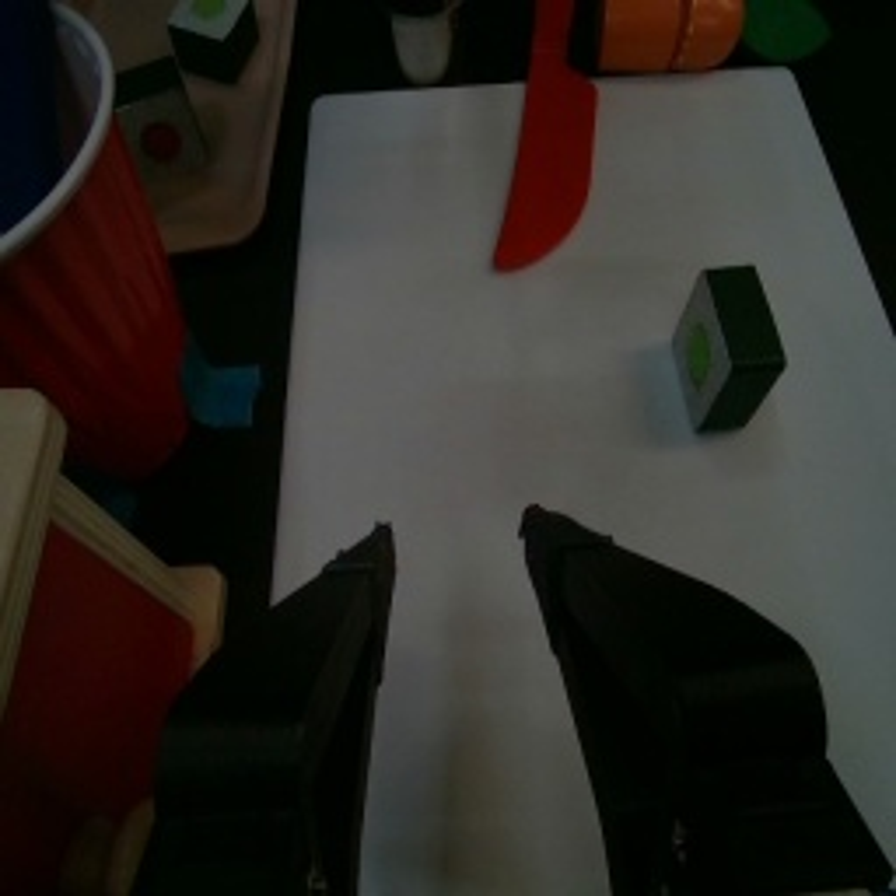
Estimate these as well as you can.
- true distance the small sushi seen at x=729, y=344 to the white board seen at x=456, y=421: 9.9 cm
- the small sushi seen at x=729, y=344 grasp width: 3.4 cm
- the small sushi seen at x=729, y=344 depth from viewpoint: 17.9 cm
